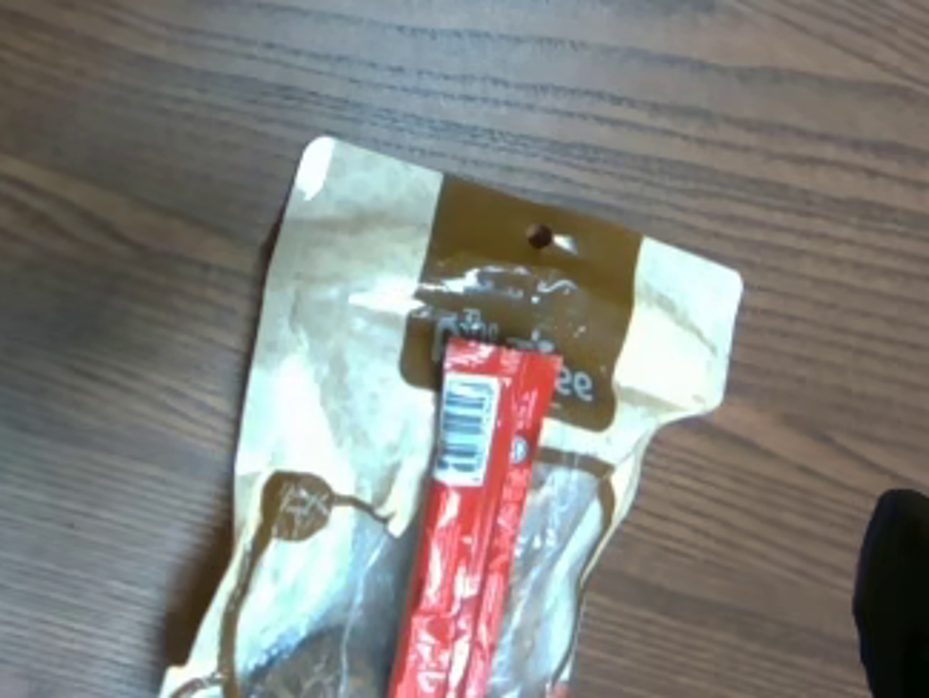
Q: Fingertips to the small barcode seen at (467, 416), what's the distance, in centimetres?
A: 17.3
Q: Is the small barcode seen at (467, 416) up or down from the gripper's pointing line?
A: down
